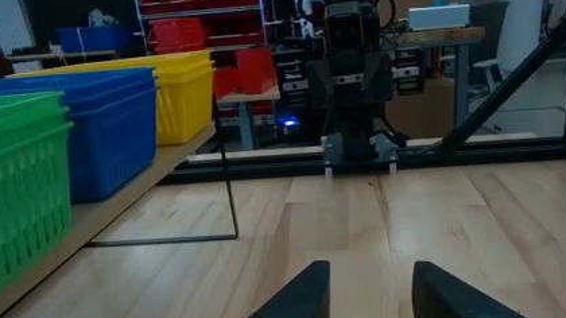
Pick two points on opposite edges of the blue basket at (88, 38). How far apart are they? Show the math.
True span ~ 71.3 cm
Opposite edges: (60, 40), (131, 37)
Span in the image = sqrt((131 - 60)**2 + (40 - 37)**2) = 71 px
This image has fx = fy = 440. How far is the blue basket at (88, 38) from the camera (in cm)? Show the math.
Depth = focal length * true span / span in the image = 440 * 71.3 / 71 = 441.9 cm
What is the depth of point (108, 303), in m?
0.436
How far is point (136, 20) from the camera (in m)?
4.372
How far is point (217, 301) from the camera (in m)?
0.428
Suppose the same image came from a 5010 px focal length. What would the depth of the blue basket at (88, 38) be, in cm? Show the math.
Depth = focal length * true span / span in the image = 5010 * 71.3 / 71 = 5031.2 cm
